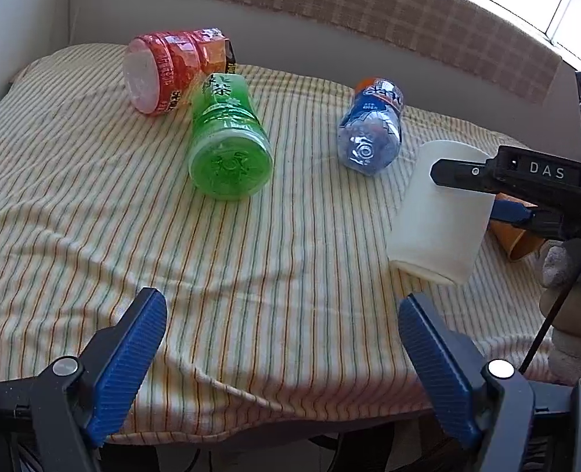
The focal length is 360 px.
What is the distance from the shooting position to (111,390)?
7.0 cm

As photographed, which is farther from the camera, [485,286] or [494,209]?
[485,286]

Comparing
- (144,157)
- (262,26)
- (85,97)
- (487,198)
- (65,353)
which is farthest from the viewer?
(262,26)

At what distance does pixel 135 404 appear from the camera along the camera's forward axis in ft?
0.550

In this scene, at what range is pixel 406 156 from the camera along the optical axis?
1.299ft

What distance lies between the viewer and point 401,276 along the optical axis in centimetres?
27.6

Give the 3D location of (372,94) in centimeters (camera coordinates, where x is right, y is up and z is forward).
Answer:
(8.7, 14.8, 34.9)

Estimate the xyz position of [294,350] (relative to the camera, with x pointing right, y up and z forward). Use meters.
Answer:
(0.003, -0.071, 0.214)

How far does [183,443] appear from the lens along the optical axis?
0.185m

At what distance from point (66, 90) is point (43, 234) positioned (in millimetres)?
207

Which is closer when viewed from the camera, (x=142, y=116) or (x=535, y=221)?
(x=535, y=221)

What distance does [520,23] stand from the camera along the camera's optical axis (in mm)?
1046

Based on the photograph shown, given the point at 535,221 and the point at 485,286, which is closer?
the point at 535,221

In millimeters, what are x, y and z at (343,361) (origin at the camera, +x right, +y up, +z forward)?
(34, -80, 217)

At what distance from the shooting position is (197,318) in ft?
0.695

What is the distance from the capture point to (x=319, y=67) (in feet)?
1.784

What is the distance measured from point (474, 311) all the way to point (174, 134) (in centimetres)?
31.2

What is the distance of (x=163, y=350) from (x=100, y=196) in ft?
0.432

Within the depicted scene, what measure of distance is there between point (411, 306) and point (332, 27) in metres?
0.525

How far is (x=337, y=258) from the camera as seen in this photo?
27.1cm

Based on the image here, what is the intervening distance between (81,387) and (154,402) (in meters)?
0.124

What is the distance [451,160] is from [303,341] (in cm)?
15.1

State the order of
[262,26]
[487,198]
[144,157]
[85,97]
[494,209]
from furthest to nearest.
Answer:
[262,26] > [85,97] > [144,157] > [494,209] > [487,198]
